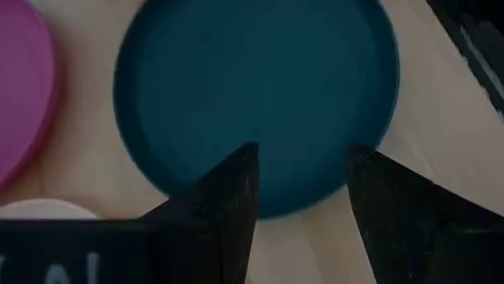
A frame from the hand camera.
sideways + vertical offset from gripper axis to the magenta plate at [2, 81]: left: 9.9 inches, down: 1.0 inches
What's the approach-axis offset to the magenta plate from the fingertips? 7.0 inches
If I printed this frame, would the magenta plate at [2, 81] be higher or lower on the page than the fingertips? higher
